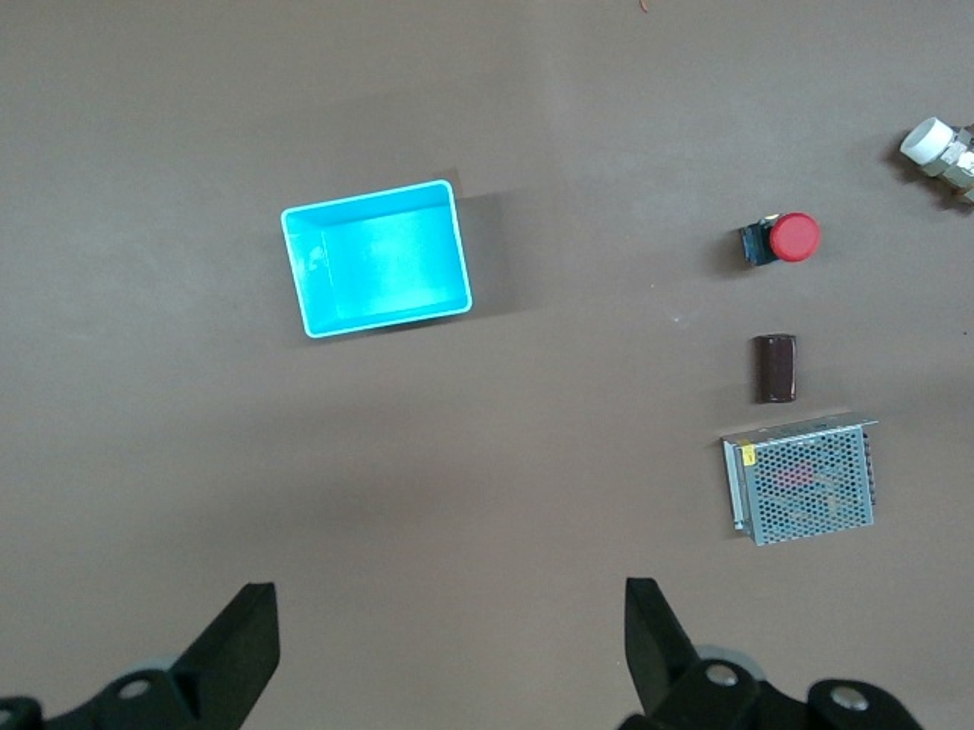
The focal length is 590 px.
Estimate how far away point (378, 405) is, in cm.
57.5
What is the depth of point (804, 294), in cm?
54.4
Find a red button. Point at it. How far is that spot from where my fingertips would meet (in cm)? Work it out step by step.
Where the fingertips would meet: at (454, 594), depth ≈ 16.4 cm
Red button: at (796, 234), depth ≈ 46.4 cm
Ahead = object depth − fingertip depth = 46.4 − 16.4 = 30.0 cm
Right of the fingertips ≈ 25.2 cm
Down from the fingertips ≈ -17.1 cm
Total distance = √(ahead² + right² + down²) = √(30.0² + 25.2² + (-17.1)²) = 42.7 cm
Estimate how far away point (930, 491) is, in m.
0.568
